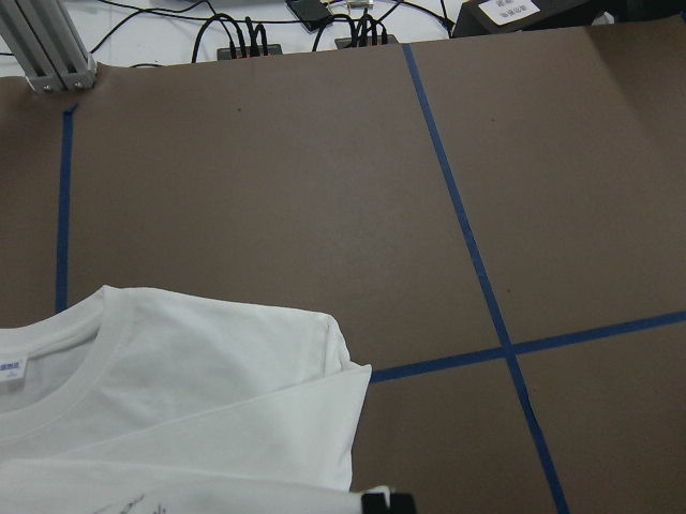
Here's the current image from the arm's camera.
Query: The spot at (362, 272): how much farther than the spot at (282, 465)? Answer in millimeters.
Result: Roughly 88 mm.
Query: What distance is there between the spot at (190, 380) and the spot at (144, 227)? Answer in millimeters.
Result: That's roughly 164 mm.
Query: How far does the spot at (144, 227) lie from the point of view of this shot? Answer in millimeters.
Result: Roughly 491 mm from the viewpoint.
